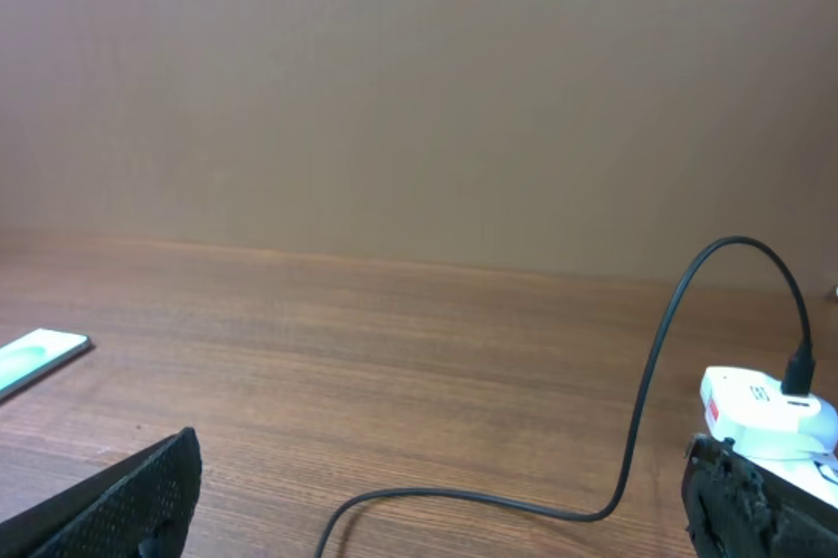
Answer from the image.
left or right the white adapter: Right
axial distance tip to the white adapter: 165 millimeters
